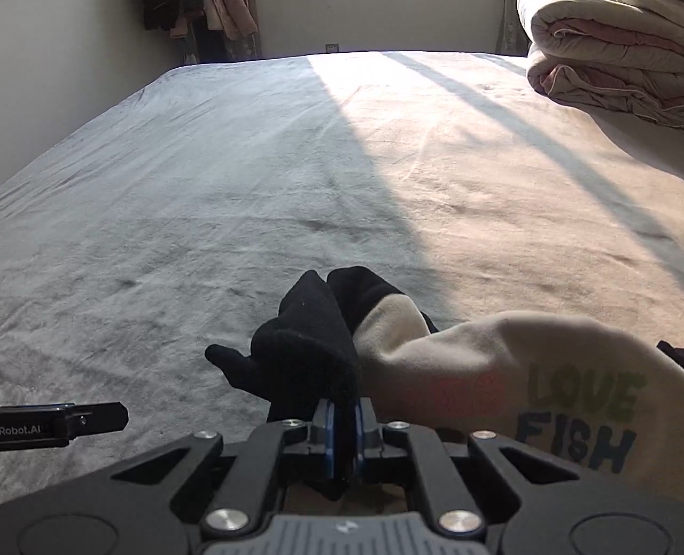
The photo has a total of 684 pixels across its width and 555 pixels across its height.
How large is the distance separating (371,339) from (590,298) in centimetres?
23.3

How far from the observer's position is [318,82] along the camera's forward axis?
37.23 inches

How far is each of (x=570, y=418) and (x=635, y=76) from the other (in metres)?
0.913

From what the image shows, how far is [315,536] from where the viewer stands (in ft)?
0.164

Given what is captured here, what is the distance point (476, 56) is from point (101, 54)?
6.158 ft

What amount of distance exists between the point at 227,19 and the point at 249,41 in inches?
9.03

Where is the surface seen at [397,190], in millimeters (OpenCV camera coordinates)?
(65, -104, 464)

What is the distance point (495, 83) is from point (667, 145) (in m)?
0.440

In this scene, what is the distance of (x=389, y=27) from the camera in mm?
2013

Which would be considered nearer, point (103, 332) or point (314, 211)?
point (103, 332)

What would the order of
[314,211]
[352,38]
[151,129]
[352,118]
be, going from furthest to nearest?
[352,38]
[151,129]
[352,118]
[314,211]

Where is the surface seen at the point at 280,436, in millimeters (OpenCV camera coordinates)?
(-15, 37, 88)

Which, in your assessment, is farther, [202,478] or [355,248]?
[355,248]

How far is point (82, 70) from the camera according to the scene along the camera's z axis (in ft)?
5.001

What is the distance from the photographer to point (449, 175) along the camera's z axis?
0.480 metres

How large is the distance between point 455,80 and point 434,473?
3.245 feet

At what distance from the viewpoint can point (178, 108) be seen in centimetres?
96.9

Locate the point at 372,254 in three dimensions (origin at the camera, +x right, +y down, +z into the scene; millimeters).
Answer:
(29, -22, 378)

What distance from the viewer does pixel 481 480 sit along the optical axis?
73mm

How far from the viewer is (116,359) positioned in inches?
12.07

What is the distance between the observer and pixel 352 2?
6.420 ft

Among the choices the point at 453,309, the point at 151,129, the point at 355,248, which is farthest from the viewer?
the point at 151,129

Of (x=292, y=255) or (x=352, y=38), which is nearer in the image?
(x=292, y=255)
